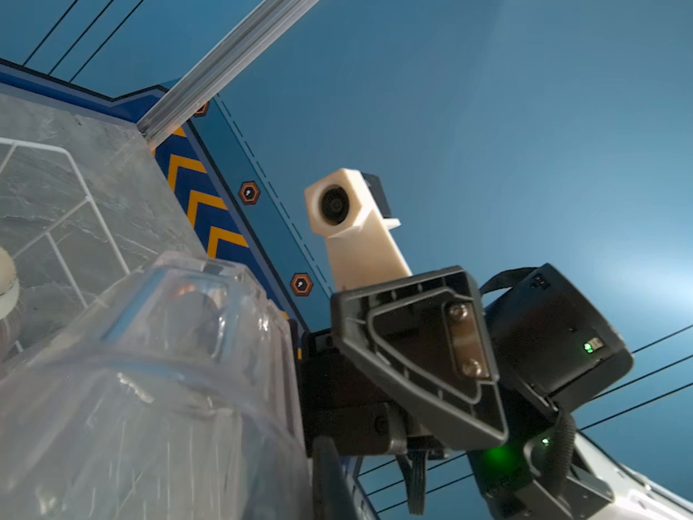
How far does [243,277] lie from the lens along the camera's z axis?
0.151 m

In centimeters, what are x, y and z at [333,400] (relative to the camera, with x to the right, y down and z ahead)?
(-0.8, 6.7, 19.6)

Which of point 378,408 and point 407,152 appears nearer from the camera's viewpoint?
point 378,408

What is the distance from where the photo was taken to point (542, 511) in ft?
0.786

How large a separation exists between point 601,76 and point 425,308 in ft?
2.094

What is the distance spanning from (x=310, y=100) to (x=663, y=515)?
25.61 inches

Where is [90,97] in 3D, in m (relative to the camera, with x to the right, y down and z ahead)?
(-0.430, -0.255, 0.572)

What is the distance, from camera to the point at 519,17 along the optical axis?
62.1 centimetres

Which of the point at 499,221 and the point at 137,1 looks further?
the point at 499,221

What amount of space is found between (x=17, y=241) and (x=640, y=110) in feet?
2.762

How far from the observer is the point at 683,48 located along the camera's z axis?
0.599m

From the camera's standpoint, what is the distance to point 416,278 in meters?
0.150

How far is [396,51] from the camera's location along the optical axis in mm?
653

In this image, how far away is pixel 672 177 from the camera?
0.619 m

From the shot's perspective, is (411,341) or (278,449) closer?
(278,449)

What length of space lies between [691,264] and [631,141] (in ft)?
0.624

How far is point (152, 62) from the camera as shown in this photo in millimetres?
596
